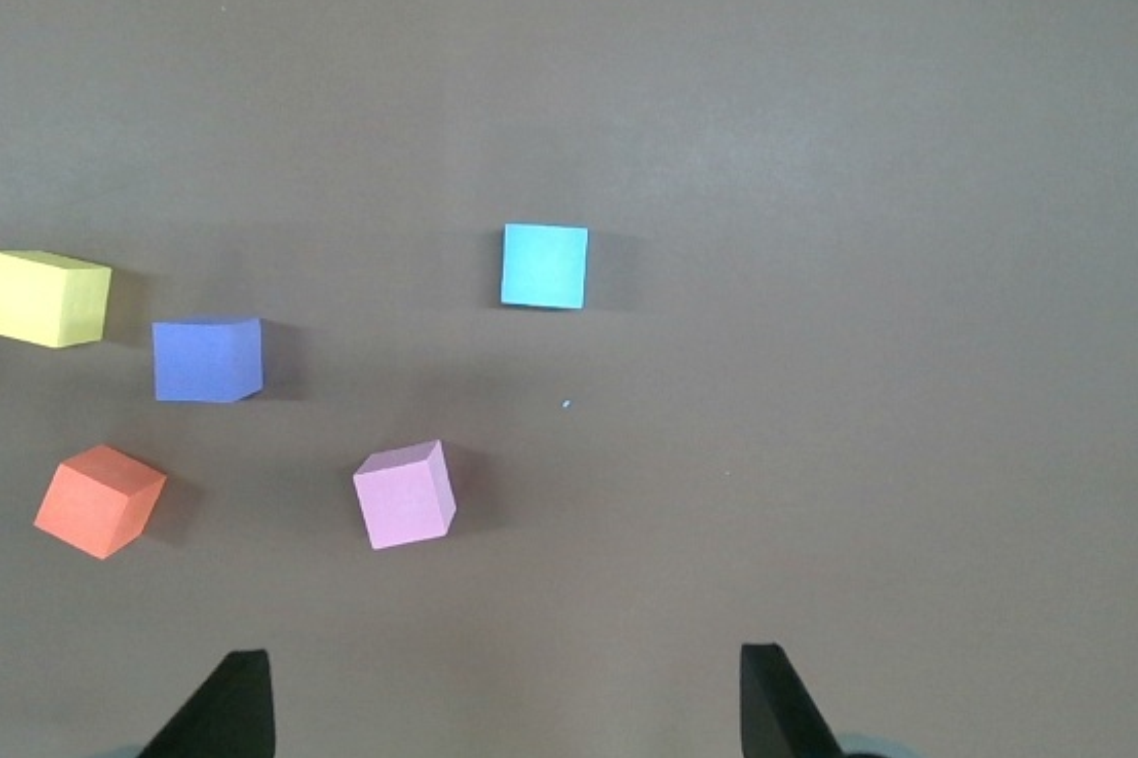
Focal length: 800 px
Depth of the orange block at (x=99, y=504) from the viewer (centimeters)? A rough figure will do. 62 cm
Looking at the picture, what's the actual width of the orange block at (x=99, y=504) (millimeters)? 81 mm
